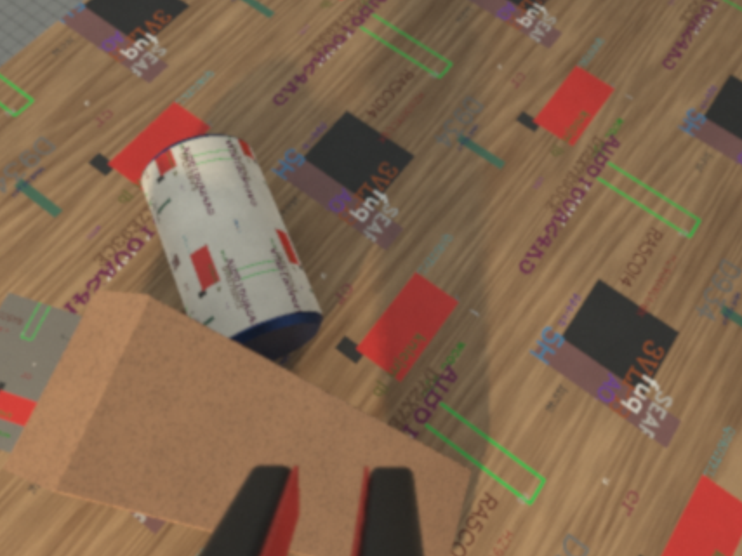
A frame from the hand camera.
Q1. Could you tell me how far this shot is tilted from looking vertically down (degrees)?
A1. 20

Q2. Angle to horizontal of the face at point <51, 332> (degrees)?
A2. 0

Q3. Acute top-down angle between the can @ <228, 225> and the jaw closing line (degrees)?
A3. 64

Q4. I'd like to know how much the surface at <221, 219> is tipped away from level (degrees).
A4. 4

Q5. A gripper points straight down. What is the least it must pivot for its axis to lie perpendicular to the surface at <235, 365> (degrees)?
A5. 53

